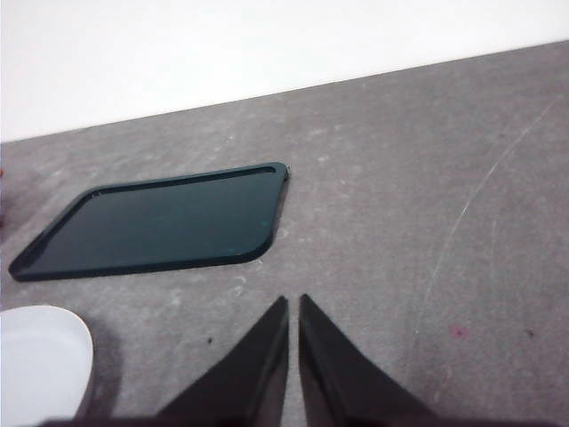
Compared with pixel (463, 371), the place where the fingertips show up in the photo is higher.
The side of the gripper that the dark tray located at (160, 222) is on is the left.
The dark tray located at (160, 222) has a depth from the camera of 16 inches.
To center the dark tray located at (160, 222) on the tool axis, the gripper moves 5 inches to the left and 3 inches down.
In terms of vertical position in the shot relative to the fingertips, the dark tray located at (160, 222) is further up.
